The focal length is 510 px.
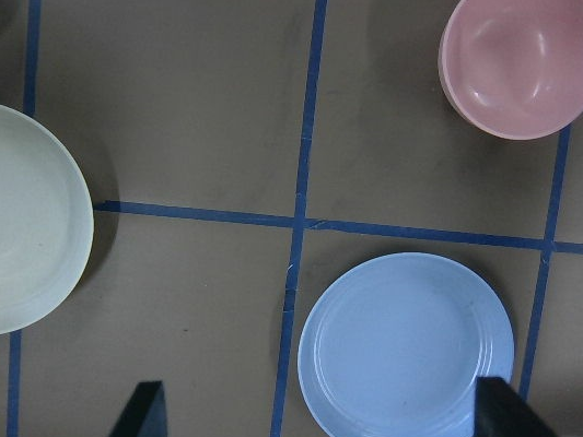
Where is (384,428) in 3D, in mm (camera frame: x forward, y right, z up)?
(496, 89, -203)

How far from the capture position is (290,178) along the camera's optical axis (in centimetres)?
46.2

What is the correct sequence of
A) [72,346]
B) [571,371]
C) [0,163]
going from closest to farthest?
1. [0,163]
2. [72,346]
3. [571,371]

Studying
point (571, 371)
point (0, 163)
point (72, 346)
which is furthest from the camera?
point (571, 371)

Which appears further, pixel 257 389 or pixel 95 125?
pixel 257 389

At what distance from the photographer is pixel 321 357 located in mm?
482

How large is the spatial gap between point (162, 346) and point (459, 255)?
0.292 meters

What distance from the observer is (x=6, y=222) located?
441 millimetres

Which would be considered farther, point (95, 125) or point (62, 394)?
point (62, 394)

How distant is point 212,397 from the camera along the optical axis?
19.07 inches

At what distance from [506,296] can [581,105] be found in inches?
7.32

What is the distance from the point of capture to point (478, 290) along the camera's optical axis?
1.560 ft

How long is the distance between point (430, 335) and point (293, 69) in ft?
0.919

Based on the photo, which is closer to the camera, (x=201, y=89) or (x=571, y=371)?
(x=201, y=89)

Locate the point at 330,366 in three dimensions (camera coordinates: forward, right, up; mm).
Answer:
(485, 37, -140)

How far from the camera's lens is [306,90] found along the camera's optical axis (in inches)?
17.83

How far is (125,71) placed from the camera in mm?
439

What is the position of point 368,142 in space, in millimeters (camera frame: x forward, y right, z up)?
(464, 70, 69)

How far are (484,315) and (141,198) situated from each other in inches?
13.18

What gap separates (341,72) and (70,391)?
0.386 metres

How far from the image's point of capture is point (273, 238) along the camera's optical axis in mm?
469

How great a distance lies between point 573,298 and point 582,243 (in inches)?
2.16

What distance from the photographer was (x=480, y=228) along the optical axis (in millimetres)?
483
